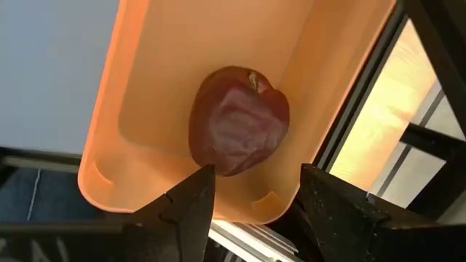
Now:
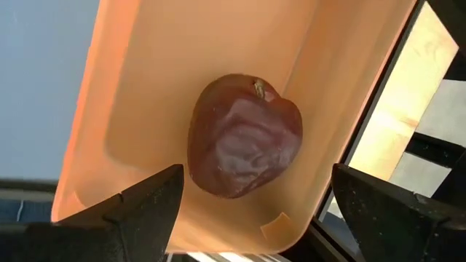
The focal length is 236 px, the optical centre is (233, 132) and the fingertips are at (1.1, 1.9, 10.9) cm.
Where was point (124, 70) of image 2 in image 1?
[135, 62]
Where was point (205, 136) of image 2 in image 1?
[202, 120]
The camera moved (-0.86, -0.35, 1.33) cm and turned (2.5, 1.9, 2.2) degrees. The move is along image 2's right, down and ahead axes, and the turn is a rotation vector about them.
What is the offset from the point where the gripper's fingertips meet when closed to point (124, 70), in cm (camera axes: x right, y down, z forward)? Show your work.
Match in image 1: (135, 62)
Lens distortion: small
With the camera's turn undone = (135, 62) rotated by (-2.5, -1.9, -2.2) degrees = (124, 76)
Shift in y = 76 - 70 = 6 px, too small to triangulate
Depth by eye ≈ 12.5 cm
Right of the camera = (x - centre x) · depth / focal length = (124 - 233) · 12.5 / 236 = -5.8 cm
Down from the camera = (y - centre y) · depth / focal length = (70 - 132) · 12.5 / 236 = -3.3 cm
Offset = (right, down, depth) - fingertips = (-5.8, -3.3, 12.5) - (1.1, 1.9, 10.9) = (-6.9, -5.2, 1.6) cm
Between the fingers? no
